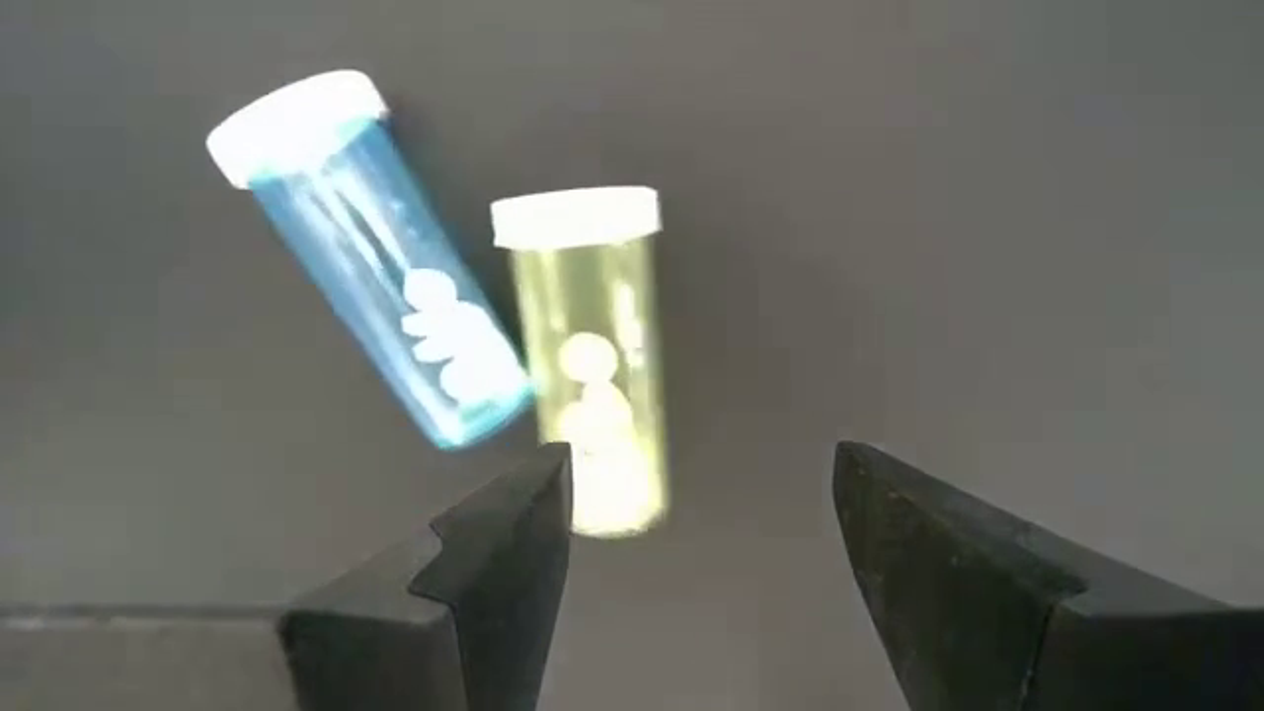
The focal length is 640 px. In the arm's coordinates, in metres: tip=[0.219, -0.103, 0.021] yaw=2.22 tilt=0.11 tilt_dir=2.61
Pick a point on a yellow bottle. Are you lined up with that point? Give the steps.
Yellow bottle: at (577, 234)
Spot straight below the gripper: (668, 401)
Gap right in the picture: about -0.018 m
Gap up in the picture: about 0.039 m
Picture right, in the arm's axes = (cos(yaw), sin(yaw)) = (cos(2.22), sin(2.22)) = (-0.605, 0.797)
Picture up, in the arm's axes = (-sin(yaw), cos(yaw)) = (-0.797, -0.605)
Move = gap right * picture right + gap up * picture up = -0.018 * (-0.605, 0.797) + 0.039 * (-0.797, -0.605) = (-0.020, -0.038) m
Target = tip + move = (0.219, -0.103) + (-0.020, -0.038) = (0.199, -0.141) m
Distance to move = sqrt((-0.020)^2 + (-0.038)^2) = 0.043 m
Lined up (within 0.02 m)? 0.043 >= 0.02, so no
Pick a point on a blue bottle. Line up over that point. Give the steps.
Blue bottle: at (301, 149)
Spot straight below the gripper: (668, 401)
Gap right in the picture: about -0.064 m
Gap up in the picture: about 0.053 m
Picture right, in the arm's axes = (cos(yaw), sin(yaw)) = (cos(2.22), sin(2.22)) = (-0.605, 0.797)
Picture up, in the arm's axes = (-sin(yaw), cos(yaw)) = (-0.797, -0.605)
Move = gap right * picture right + gap up * picture up = -0.064 * (-0.605, 0.797) + 0.053 * (-0.797, -0.605) = (-0.004, -0.083) m
Target = tip + move = (0.219, -0.103) + (-0.004, -0.083) = (0.215, -0.186) m
Distance to move = sqrt((-0.004)^2 + (-0.083)^2) = 0.083 m
Lined up before the move (within 0.02 m)? 0.083 >= 0.02, so no
